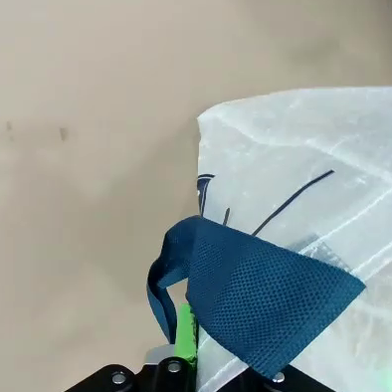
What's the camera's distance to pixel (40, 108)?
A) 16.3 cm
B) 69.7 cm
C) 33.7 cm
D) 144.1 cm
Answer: C)
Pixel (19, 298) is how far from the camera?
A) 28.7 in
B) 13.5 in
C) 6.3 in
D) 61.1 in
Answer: B)
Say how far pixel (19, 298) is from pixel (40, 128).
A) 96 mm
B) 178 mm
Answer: B)
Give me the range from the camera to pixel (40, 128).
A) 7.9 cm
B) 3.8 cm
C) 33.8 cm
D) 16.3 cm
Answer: C)
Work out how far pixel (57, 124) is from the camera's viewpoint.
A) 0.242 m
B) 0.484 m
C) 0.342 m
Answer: C)
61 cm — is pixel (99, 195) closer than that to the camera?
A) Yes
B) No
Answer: A)
